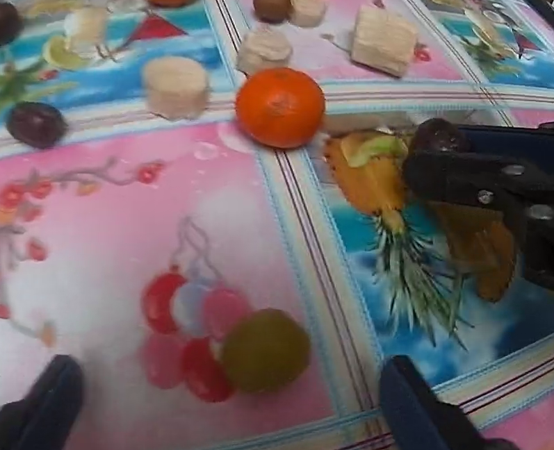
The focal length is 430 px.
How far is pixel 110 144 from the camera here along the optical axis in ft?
0.538

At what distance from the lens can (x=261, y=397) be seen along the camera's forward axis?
122 mm

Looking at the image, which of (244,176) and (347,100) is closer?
(244,176)

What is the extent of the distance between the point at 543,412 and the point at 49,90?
0.840ft

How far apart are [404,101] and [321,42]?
58 millimetres

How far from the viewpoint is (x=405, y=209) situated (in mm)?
170

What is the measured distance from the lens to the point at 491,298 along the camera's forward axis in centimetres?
15.4

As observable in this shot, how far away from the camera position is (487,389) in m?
0.133

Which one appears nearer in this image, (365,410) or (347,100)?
(365,410)

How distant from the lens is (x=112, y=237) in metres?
0.142

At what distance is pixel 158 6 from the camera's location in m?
0.222

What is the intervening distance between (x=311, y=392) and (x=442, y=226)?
0.292 ft

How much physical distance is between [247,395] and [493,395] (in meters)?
0.089

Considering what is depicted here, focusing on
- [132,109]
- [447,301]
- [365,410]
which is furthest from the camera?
[132,109]

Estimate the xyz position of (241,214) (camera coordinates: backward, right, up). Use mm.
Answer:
(-156, -13, 4)

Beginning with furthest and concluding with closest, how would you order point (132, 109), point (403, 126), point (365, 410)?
point (403, 126) > point (132, 109) > point (365, 410)

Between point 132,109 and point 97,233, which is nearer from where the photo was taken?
point 97,233

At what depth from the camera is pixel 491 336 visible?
145 millimetres

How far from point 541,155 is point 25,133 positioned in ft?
0.665

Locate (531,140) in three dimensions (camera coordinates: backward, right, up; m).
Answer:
(-0.140, 0.098, 0.033)

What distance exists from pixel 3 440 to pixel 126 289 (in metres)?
0.073

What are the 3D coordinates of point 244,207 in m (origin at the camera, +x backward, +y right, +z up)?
(-0.158, -0.012, 0.007)

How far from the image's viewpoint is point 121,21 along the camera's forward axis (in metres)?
0.211
